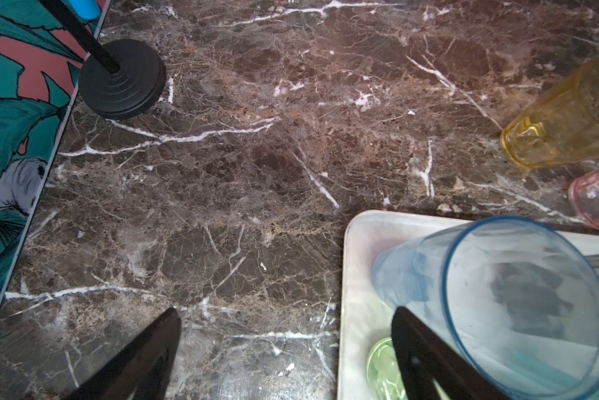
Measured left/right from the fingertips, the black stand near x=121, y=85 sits 21.2 centimetres left.
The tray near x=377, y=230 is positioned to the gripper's right.
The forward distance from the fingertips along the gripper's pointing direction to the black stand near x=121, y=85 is 26.1 centimetres.
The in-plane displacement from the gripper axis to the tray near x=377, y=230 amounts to 10.6 centimetres right and 6.9 centimetres down.
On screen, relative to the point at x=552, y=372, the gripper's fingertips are higher.
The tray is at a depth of 26.1 centimetres.
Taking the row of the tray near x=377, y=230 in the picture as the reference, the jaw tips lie below it.
